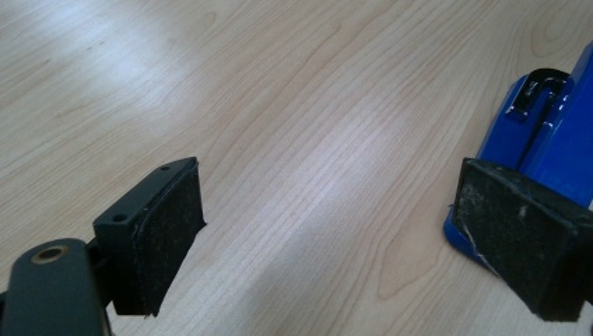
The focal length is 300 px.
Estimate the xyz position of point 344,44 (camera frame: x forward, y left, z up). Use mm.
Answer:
(225, -36, 92)

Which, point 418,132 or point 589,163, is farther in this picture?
point 418,132

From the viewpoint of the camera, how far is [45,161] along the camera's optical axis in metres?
0.184

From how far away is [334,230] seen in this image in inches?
6.19

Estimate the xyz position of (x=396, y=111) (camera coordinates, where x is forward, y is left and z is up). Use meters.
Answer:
(0.193, -0.064, 0.036)

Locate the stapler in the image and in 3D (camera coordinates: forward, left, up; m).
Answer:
(553,132), at (0.135, -0.115, 0.016)

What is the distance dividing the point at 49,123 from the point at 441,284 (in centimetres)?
25.2

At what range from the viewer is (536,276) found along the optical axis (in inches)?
2.66

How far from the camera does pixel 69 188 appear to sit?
174 millimetres

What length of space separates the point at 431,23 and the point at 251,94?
0.152 metres

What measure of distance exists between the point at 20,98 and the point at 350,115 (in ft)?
0.745

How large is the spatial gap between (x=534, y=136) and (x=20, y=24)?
37.8cm

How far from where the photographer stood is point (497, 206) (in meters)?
0.079

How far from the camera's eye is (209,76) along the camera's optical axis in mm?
214

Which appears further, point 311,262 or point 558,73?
point 558,73

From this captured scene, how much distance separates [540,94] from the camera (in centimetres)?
17.3

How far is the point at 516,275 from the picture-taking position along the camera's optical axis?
0.073 metres

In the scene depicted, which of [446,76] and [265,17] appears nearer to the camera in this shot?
[446,76]
